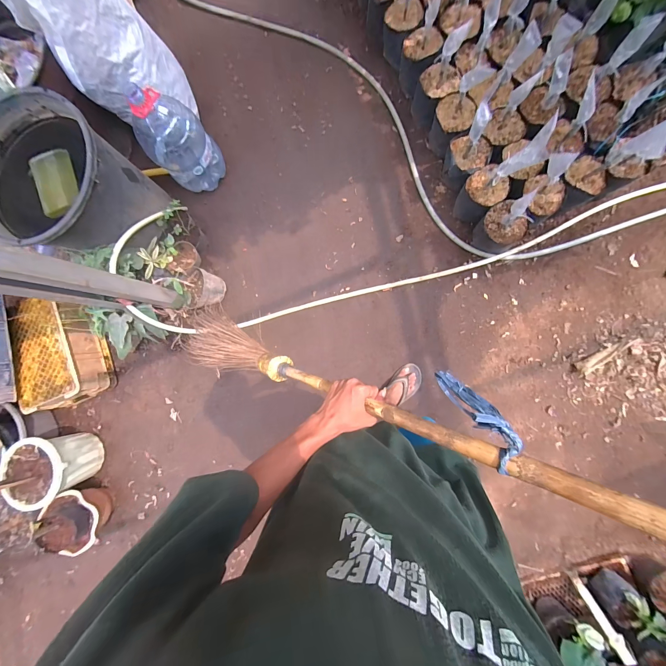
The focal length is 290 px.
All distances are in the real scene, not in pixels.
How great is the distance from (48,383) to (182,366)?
518 mm

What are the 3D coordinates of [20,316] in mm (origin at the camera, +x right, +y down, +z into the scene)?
(-1276, -66, 1201)

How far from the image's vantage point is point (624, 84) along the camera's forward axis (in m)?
1.053

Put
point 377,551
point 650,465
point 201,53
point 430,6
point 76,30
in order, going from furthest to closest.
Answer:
1. point 201,53
2. point 650,465
3. point 430,6
4. point 76,30
5. point 377,551

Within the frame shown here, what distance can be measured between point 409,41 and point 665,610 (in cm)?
223.5

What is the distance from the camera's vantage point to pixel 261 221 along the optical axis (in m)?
1.342

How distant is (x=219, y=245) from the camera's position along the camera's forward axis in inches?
53.11

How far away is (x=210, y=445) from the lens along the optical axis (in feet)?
4.360

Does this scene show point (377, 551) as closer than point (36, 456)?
Yes

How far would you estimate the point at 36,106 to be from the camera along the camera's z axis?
94.2cm

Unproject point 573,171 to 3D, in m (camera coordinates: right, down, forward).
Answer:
(0.859, -0.579, 1.052)

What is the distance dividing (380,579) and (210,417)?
129.0 centimetres

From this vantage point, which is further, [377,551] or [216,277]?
[216,277]

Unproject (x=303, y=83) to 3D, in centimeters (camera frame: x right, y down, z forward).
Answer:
(-13.0, -111.2, 131.3)

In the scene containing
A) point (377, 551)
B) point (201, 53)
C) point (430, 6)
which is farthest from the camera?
point (201, 53)

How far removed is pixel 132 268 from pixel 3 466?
0.925 meters

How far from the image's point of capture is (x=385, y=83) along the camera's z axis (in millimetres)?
1276

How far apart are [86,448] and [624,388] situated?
2.194 metres

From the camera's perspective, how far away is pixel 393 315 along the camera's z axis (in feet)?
4.148

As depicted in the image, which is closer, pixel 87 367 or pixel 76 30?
pixel 76 30

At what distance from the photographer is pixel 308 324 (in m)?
1.288

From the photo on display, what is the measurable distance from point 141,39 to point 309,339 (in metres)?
1.226

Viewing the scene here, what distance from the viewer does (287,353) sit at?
1298mm
